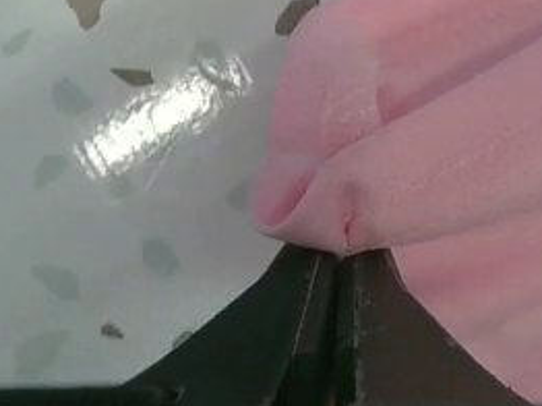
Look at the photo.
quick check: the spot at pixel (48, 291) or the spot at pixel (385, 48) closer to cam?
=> The spot at pixel (385, 48), it seems.
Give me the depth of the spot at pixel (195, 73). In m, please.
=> Maybe 0.214 metres.
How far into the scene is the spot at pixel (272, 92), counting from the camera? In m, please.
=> Close to 0.214 metres.
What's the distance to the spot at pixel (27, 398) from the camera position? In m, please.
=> I'd estimate 0.037 metres.
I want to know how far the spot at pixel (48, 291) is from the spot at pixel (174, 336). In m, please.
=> It comes to 0.035 metres.
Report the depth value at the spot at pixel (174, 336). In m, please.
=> The spot at pixel (174, 336) sits about 0.230 metres away.
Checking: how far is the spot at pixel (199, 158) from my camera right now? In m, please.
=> About 0.219 metres.
